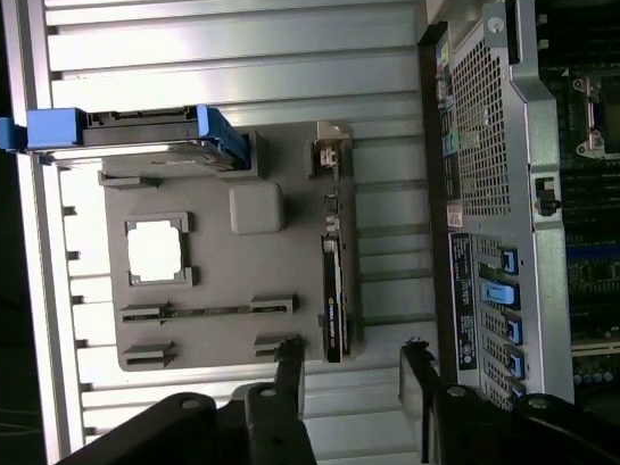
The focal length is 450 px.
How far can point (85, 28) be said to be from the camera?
1.316 feet

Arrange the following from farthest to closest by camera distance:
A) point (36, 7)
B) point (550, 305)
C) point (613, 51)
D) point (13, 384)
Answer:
point (13, 384)
point (36, 7)
point (613, 51)
point (550, 305)

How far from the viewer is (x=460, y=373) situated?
0.385 metres

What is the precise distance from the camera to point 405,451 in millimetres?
404

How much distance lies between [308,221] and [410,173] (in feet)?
0.325

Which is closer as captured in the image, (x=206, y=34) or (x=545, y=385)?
(x=545, y=385)

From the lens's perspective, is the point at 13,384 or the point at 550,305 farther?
the point at 13,384

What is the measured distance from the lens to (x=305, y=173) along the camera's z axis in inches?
15.44

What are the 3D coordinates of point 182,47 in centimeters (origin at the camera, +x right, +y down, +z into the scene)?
(-11.3, -16.4, 39.7)

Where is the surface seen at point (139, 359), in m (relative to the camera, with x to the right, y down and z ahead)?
(-0.143, 0.107, 0.381)

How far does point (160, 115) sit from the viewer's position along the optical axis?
9.64 inches

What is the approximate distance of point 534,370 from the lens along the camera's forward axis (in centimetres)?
24.0

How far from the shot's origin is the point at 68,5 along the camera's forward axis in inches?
15.77

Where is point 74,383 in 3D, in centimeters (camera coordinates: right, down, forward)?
(-21.3, 13.7, 41.2)

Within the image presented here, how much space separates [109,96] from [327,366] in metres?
0.311

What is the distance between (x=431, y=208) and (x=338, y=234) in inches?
4.18

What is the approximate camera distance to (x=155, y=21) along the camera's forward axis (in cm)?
39.8

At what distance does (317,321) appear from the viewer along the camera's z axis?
1.302 ft

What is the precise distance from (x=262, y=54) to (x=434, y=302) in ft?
0.882

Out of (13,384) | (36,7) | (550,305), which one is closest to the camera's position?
(550,305)

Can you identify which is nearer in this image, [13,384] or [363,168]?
[363,168]

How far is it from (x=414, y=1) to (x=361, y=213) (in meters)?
0.192

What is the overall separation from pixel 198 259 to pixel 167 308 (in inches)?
1.97
